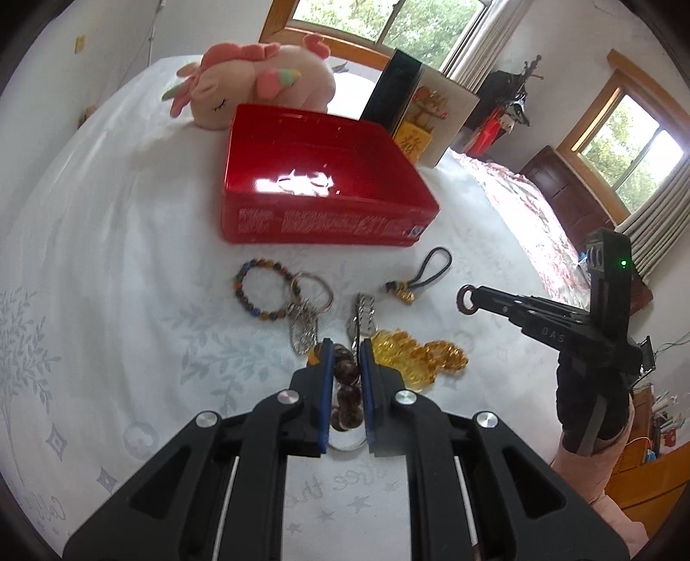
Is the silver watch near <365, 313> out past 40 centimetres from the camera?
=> No.
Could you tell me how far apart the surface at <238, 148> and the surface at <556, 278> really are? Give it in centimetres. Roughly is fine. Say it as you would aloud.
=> One hundred eighty-two centimetres.
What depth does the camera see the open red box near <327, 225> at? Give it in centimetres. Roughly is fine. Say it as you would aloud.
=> Twenty-seven centimetres.
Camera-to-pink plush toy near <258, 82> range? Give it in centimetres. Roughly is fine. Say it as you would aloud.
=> Thirty centimetres.
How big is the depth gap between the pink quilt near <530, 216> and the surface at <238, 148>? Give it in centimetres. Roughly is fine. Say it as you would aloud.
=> One hundred thirty-three centimetres.
